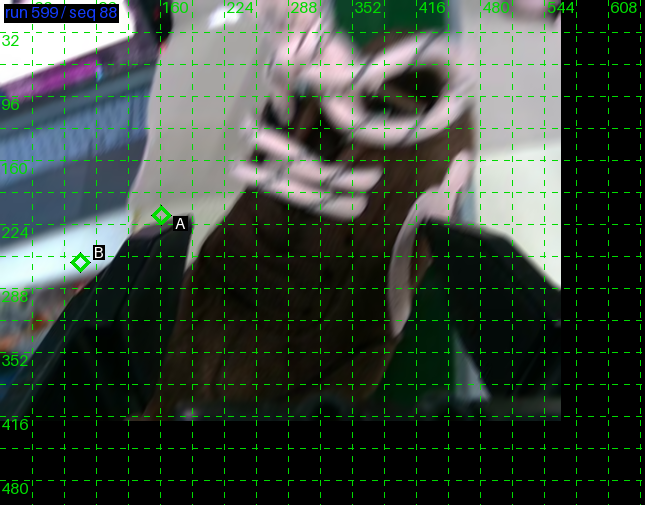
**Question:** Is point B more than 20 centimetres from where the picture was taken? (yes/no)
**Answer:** yes

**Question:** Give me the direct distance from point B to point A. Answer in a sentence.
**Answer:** Point B and point A are 15.2 centimetres apart.

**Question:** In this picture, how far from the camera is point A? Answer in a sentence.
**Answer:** The camera sees point A at a depth of 26.5 centimetres.

